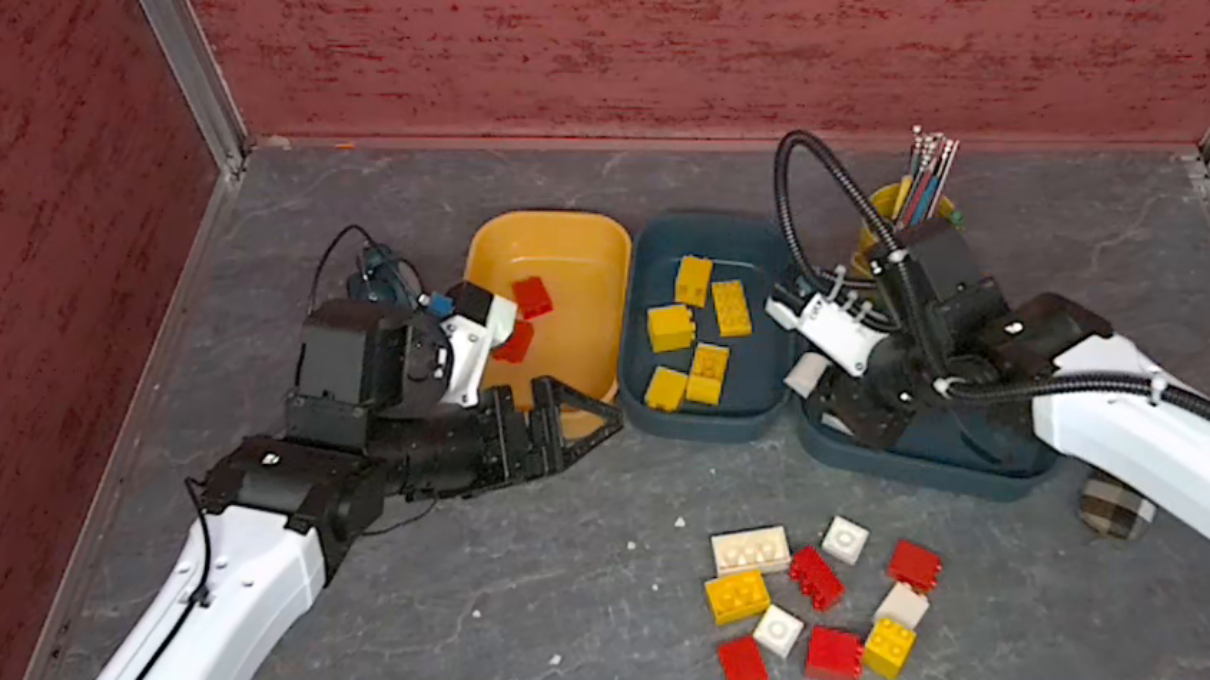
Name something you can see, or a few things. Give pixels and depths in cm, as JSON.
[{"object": "small white lego", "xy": [842, 537], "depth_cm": 92.5}, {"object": "red lego", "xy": [835, 660], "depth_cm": 84.9}, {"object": "white lego", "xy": [904, 603], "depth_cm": 88.2}]
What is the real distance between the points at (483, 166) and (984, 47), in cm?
59.3
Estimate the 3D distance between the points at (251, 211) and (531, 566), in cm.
55.4
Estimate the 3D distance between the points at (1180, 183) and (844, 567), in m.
0.661
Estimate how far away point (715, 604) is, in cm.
88.3
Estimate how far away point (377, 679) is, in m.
0.850
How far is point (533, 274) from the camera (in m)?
1.119
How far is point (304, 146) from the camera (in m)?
1.258
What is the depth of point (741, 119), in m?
1.265
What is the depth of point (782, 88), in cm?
122.0
